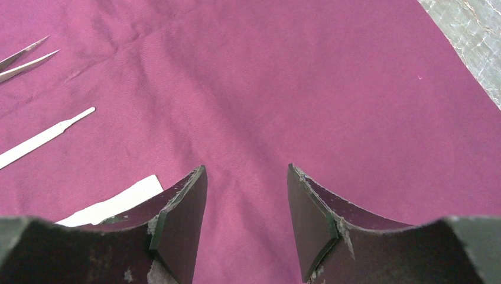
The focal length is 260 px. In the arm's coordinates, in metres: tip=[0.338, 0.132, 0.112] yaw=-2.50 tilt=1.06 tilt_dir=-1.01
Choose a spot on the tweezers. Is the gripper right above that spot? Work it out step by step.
Tweezers: pixel (11, 74)
Where the gripper would land: (232, 177)
Error right in the picture ≈ -0.205 m
Error up in the picture ≈ 0.092 m
Picture right, in the arm's axes = (cos(yaw), sin(yaw)) = (cos(-2.50), sin(-2.50)) = (-0.801, -0.598)
Picture up, in the arm's axes = (-sin(yaw), cos(yaw)) = (0.598, -0.801)
Move = error right * picture right + error up * picture up = -0.205 * (-0.801, -0.598) + 0.092 * (0.598, -0.801) = (0.219, 0.049) m
New position = tip + move = (0.338, 0.132) + (0.219, 0.049) = (0.557, 0.181) m
Distance to move = sqrt(0.219^2 + 0.049^2) = 0.224 m
Lined up (within 0.02 m)? 0.224 >= 0.02, so no
